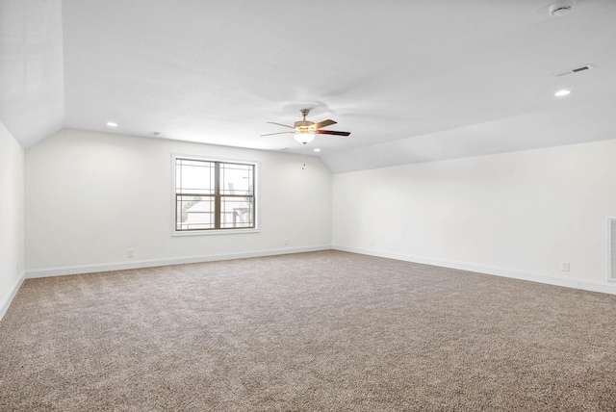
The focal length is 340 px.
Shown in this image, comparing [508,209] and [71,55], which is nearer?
[71,55]

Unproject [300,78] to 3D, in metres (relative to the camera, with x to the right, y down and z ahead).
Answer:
(-0.07, -1.28, 3.42)

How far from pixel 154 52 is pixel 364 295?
11.7 feet

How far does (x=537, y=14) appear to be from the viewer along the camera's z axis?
7.33 ft

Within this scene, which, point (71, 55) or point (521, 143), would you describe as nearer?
point (71, 55)

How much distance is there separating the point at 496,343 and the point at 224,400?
90.0 inches

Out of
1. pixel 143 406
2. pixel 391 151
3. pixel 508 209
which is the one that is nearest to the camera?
pixel 143 406

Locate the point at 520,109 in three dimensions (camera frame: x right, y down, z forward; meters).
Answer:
(2.77, -1.26, 4.45)

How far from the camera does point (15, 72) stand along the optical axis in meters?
2.57

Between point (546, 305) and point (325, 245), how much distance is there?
5.50 metres

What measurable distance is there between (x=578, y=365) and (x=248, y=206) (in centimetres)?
642

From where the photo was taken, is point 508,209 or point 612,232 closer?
point 612,232

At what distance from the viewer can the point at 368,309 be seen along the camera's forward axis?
12.6 feet

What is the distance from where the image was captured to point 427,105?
14.3ft

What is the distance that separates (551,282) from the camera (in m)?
5.17

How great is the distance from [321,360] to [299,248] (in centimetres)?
591

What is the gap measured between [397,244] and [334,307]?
13.0 feet

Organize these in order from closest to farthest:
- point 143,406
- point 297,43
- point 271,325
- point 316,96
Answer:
point 143,406, point 297,43, point 271,325, point 316,96

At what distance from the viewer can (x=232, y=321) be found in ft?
11.4

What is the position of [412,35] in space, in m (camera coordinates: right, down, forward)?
(0.77, -1.27, 2.53)

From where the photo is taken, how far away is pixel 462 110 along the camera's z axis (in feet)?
14.9

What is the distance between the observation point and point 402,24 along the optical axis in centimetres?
237

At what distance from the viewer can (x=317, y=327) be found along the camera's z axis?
3.27m
